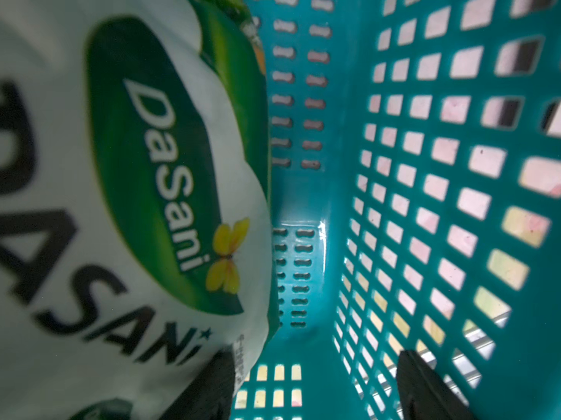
Input: Are my fingertips within 100 mm of the green fertilizer bag @ 103,281? Return a boolean.
Output: true
Input: Tell me the horizontal and vertical moves to align the end effector with the teal basket @ 478,183. (in millimetres)
Output: 55 mm right and 60 mm up
Input: Along the line the hand is pointing, how far ahead of the fingertips does the teal basket @ 478,183 lie? (in millimetres)
Output: approximately 21 mm
